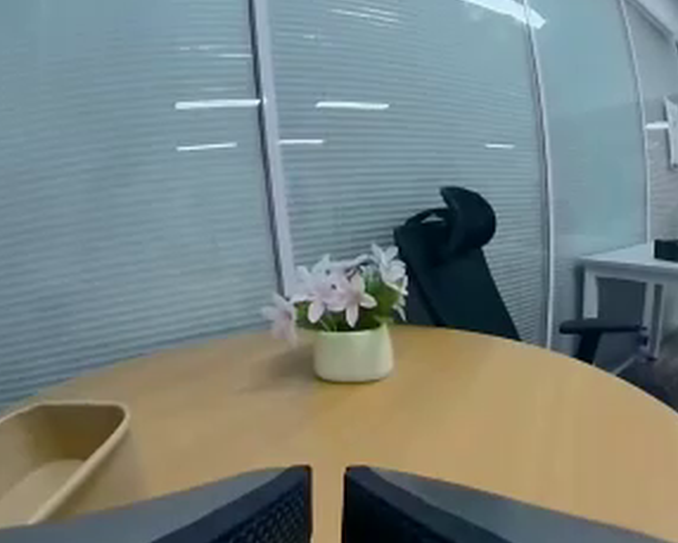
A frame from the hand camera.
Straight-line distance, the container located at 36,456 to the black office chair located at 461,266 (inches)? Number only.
37.5
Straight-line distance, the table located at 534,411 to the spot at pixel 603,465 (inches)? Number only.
4.7
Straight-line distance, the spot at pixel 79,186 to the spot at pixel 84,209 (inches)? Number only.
2.2
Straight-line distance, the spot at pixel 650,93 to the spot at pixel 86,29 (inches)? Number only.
115.5
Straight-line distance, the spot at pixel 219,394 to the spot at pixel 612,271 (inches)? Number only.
61.9
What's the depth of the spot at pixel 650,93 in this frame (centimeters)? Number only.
179.7
